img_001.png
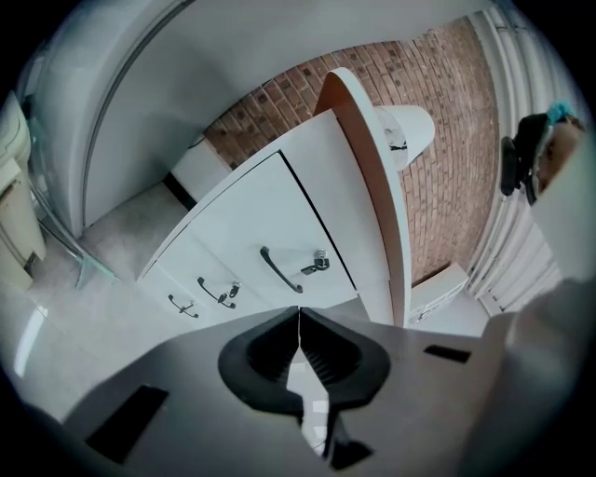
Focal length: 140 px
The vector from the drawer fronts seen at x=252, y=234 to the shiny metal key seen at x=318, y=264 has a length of 106 mm.
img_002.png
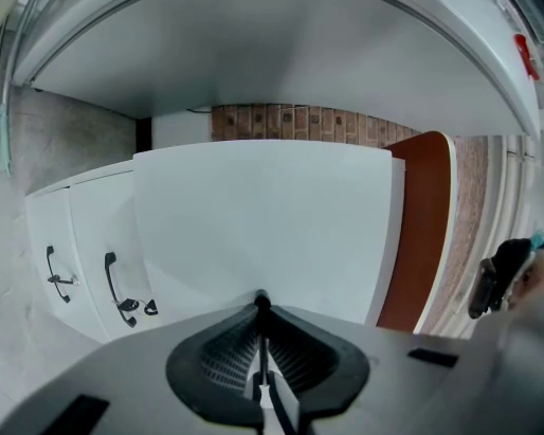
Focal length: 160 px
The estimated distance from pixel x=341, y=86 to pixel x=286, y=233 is 561 mm.
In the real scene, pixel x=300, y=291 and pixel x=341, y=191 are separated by 81 mm, point to point.
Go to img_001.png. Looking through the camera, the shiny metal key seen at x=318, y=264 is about 201 mm away.
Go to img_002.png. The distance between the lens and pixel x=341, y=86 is 408 mm.
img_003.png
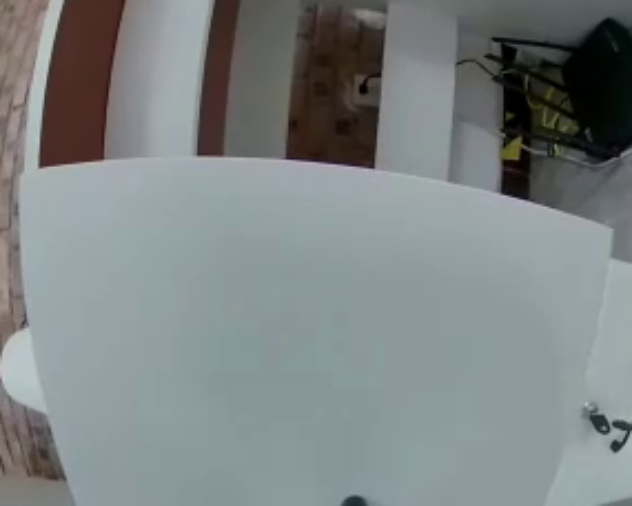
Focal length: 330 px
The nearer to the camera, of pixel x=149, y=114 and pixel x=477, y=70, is pixel x=149, y=114.
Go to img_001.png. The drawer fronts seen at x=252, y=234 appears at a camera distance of 199 mm.
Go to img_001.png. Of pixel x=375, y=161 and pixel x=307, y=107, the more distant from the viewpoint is pixel x=307, y=107.
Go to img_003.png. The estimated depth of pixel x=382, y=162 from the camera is 696 mm.
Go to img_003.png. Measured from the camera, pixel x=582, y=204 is 620 mm away.
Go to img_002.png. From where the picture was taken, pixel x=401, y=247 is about 170 mm away.
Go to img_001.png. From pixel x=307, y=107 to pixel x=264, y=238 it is 677 mm.
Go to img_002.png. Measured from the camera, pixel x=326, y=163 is 108 mm away.
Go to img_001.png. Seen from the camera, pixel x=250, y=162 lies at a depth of 155 mm.
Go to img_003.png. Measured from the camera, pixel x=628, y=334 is 266 mm away.
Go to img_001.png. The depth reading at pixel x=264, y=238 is 203 mm.
